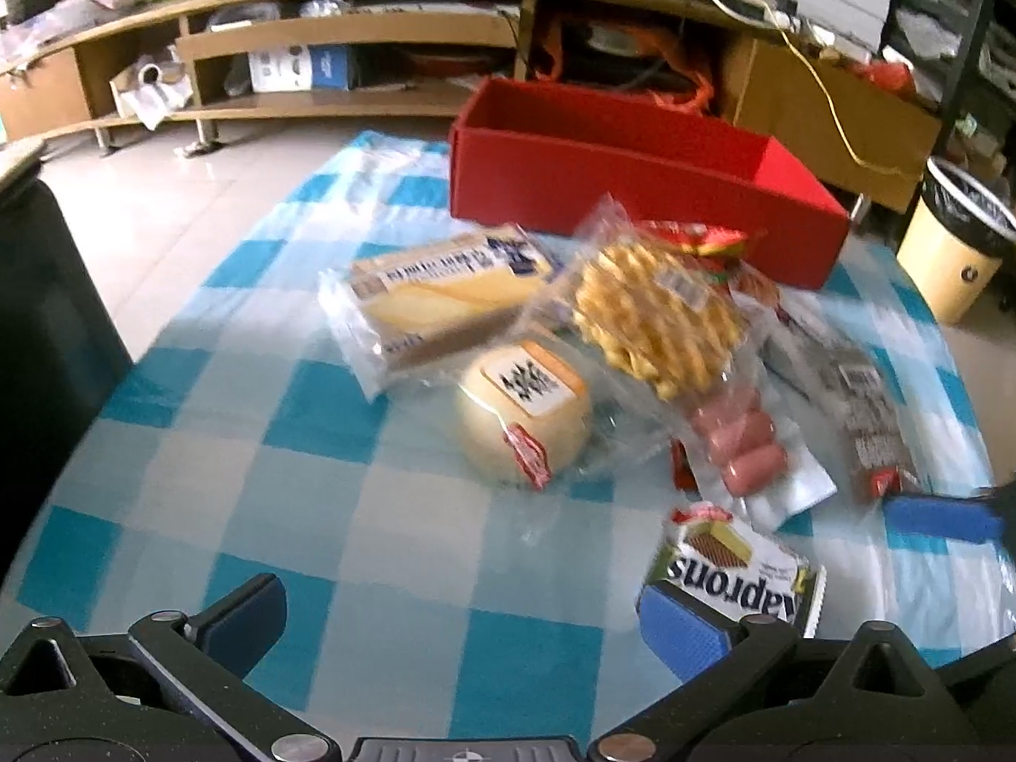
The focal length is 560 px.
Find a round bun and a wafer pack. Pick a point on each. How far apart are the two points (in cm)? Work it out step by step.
Round bun: at (520, 416), depth ~ 21.1 cm
Wafer pack: at (736, 579), depth ~ 20.3 cm
Gap across the image ~ 11.0 cm
Depth gap = 21.1 - 20.3 = 0.8 cm
Straight-line distance = sqrt(gap across the image**2 + depth gap**2) = sqrt(11.0**2 + 0.8**2) = 11.0 cm
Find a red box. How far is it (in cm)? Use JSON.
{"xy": [617, 171], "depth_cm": 31.0}
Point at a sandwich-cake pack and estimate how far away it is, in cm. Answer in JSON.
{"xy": [439, 297], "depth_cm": 27.6}
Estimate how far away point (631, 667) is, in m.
0.193
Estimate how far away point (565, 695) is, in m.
0.187
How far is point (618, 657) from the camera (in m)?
0.196
